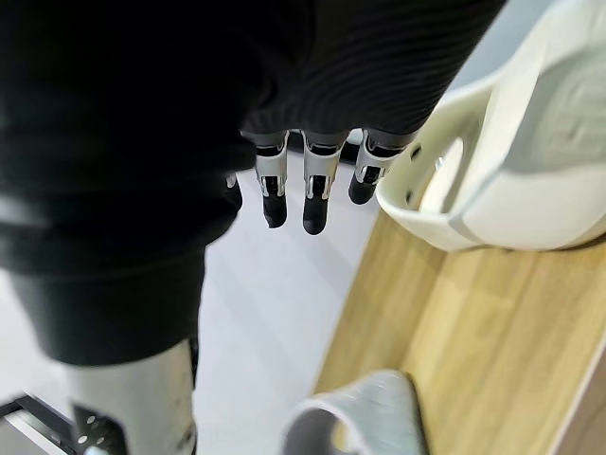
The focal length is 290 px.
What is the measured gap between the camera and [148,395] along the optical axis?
0.061m

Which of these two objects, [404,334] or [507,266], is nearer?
[507,266]

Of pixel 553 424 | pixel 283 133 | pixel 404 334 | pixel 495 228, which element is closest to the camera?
pixel 283 133

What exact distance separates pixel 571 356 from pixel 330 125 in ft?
0.533

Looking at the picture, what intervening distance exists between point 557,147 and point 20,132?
0.575 ft

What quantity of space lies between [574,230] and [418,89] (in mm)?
137

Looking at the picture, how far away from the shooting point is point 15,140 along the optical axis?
38 millimetres

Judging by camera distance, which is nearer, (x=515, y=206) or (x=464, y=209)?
(x=515, y=206)

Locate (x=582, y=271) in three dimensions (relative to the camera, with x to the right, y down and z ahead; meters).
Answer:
(0.149, 0.017, 0.145)

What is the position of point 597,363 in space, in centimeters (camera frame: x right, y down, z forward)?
(13.6, 5.6, 12.4)

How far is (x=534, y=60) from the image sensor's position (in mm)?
167

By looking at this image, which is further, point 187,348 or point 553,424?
point 553,424

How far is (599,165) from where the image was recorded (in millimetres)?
118

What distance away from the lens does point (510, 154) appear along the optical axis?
0.450 ft

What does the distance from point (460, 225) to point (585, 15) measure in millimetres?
113

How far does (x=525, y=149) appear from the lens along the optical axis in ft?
0.427

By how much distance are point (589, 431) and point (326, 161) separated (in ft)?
0.550

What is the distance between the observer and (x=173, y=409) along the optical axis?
66 mm

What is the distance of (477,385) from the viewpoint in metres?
0.177

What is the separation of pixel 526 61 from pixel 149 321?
0.810ft

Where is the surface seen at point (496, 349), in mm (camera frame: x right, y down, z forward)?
(124, 68, 175)

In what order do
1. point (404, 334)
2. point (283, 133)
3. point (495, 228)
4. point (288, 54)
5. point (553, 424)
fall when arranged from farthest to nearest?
1. point (404, 334)
2. point (495, 228)
3. point (553, 424)
4. point (283, 133)
5. point (288, 54)

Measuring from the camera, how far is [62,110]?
37mm
